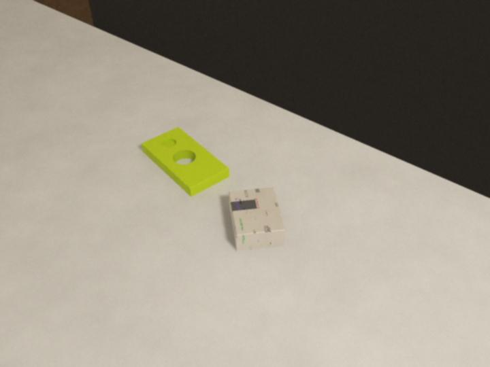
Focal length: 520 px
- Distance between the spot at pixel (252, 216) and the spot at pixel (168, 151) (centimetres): 15.2
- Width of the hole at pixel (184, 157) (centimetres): 2.7
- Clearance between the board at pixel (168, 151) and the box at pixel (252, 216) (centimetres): 3.9
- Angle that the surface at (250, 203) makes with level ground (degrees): 0
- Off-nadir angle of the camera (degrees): 48
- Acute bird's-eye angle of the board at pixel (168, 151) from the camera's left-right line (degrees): 51
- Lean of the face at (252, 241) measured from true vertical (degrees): 0
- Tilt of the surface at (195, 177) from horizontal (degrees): 0
